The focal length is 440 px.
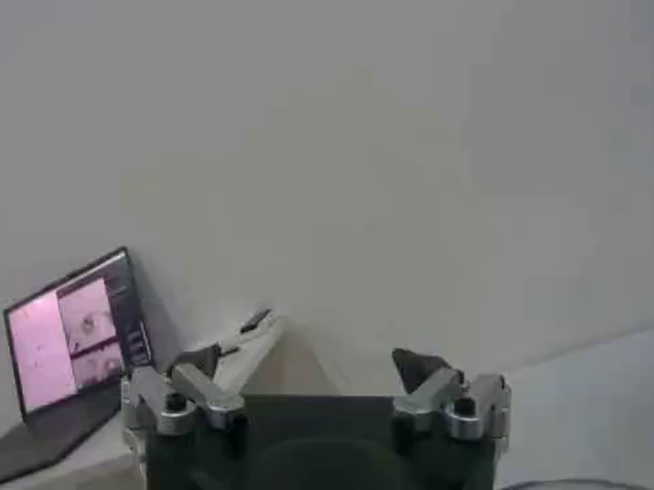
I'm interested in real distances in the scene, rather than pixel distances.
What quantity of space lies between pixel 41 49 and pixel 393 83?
2.172 ft

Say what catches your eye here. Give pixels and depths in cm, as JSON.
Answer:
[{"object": "laptop", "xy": [75, 333], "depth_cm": 83.4}]

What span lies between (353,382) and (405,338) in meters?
0.124

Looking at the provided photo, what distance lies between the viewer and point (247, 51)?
706 millimetres

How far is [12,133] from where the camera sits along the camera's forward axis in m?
0.830

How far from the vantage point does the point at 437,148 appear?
67.6cm

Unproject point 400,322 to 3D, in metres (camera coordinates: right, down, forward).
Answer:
(0.119, 0.128, 0.738)

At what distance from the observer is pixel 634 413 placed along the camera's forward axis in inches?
20.30

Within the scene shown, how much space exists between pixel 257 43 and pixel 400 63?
0.229 meters

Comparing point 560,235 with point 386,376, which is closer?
point 560,235

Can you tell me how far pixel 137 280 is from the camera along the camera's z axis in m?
0.828

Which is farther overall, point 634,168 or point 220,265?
point 220,265

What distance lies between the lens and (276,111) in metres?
0.715

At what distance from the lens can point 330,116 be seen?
69.9 cm

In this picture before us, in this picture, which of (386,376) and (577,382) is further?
(386,376)

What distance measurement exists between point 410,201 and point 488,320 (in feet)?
0.722

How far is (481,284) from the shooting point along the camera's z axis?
0.700m

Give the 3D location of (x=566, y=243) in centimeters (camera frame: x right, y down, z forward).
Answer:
(34.3, -0.3, 66.5)
